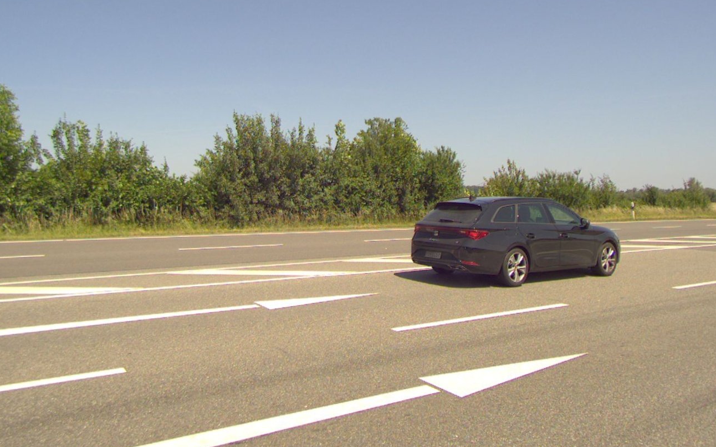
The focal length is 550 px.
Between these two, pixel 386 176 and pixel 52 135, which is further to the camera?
pixel 386 176

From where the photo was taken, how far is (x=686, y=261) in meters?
12.8

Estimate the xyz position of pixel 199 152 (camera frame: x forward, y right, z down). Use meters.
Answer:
(23.27, -6.96, -3.01)

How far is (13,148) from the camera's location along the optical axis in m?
18.2

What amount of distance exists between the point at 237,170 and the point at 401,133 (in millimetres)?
9983

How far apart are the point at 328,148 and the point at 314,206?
14.4ft

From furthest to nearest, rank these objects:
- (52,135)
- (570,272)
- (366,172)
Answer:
(366,172) → (52,135) → (570,272)

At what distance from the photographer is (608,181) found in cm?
4103

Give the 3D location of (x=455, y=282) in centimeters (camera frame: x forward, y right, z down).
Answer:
(915, 157, 91)

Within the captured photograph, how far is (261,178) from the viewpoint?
23.0 metres

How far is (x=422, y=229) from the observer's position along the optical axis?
28.1 feet

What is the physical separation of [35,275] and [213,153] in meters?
14.4

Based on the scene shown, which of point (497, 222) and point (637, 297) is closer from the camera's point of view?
point (637, 297)

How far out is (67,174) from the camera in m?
19.1

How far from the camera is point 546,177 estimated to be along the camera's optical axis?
3745 cm

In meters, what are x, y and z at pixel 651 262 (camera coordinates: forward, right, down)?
(12.52, 6.34, 0.78)

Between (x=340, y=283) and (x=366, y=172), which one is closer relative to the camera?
(x=340, y=283)

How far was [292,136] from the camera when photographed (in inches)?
969

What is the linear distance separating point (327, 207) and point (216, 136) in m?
5.88

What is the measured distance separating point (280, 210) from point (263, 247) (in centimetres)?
1049

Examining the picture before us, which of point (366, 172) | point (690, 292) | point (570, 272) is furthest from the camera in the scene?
point (366, 172)

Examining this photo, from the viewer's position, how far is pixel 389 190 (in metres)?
26.8

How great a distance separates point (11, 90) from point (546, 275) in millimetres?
19972
